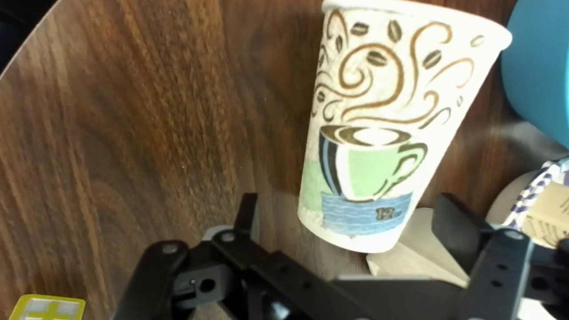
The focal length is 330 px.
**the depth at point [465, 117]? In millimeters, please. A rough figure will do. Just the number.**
252

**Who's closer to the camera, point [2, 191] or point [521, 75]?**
point [2, 191]

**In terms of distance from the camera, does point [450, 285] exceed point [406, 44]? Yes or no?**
No.

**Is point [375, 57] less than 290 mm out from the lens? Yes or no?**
Yes.

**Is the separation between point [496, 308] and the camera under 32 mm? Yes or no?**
No.

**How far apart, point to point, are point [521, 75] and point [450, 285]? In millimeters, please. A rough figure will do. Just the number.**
206

